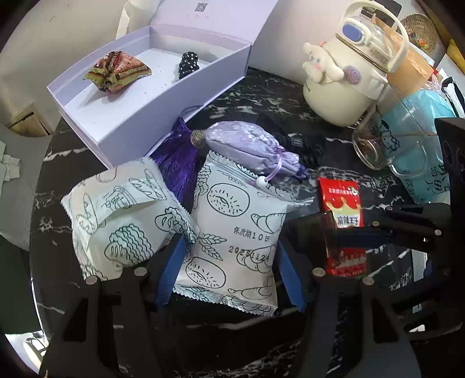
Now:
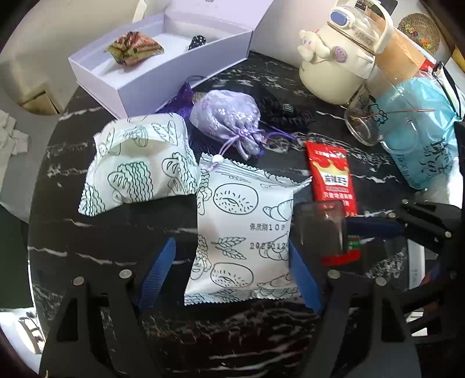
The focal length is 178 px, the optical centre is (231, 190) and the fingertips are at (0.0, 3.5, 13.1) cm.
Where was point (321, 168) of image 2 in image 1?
[335, 209]
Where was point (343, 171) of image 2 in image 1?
[355, 209]
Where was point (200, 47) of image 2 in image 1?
[195, 73]
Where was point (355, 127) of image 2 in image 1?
[364, 151]
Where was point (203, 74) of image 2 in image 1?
[199, 103]
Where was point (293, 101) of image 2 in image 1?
[300, 129]
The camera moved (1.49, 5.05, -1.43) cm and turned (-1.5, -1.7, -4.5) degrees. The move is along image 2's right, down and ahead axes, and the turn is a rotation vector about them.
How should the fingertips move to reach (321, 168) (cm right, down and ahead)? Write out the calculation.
Same point in image 1: (335, 209)
Lens distortion: too large to triangulate
Depth ≈ 18.0 cm
Right of the camera ≈ 10.1 cm
Down from the camera ≈ -2.4 cm
From the fingertips = (right, down, depth) − fingertips = (10.1, -2.4, 18.0) − (0.0, 3.5, 13.1) = (10.1, -5.9, 4.9) cm
Between the fingers? no
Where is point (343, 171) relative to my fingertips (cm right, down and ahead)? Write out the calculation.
Same point in image 1: (355, 209)
Lens distortion: too large to triangulate
Depth ≈ 18.0 cm
Right of the camera ≈ 13.3 cm
Down from the camera ≈ -2.2 cm
From the fingertips = (right, down, depth) − fingertips = (13.3, -2.2, 18.0) − (0.0, 3.5, 13.1) = (13.3, -5.7, 4.9) cm
Between the fingers? no
